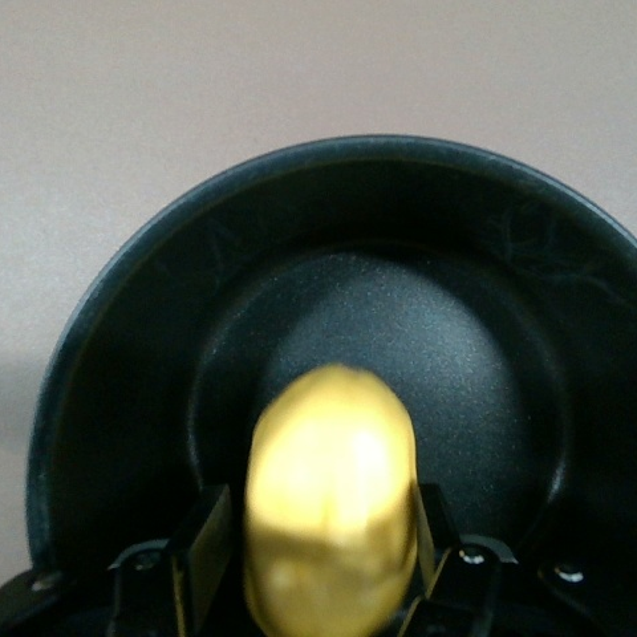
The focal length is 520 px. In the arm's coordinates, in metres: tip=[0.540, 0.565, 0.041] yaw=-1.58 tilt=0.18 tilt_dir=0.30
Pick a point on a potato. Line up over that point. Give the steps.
Potato: pixel (331, 478)
Where the gripper would land: (322, 507)
Offset right in the image ≈ 0.005 m
Offset up in the image ≈ 0.016 m
Image right, in the arm's axes = (cos(yaw), sin(yaw)) = (cos(-1.58), sin(-1.58)) = (-0.009, -1.000)
Image up, in the arm's axes = (-sin(yaw), cos(yaw)) = (1.000, -0.009)
Move = offset right * image right + offset up * image up = 0.005 * (-0.009, -1.000) + 0.016 * (1.000, -0.009) = (0.016, -0.005) m
Goal = tip + move = (0.540, 0.565) + (0.016, -0.005) = (0.556, 0.560) m
Distance to move = sqrt(0.016^2 + (-0.005)^2) = 0.017 m
Lined up to begin with (within 0.02 m)? 0.017 < 0.02, so yes
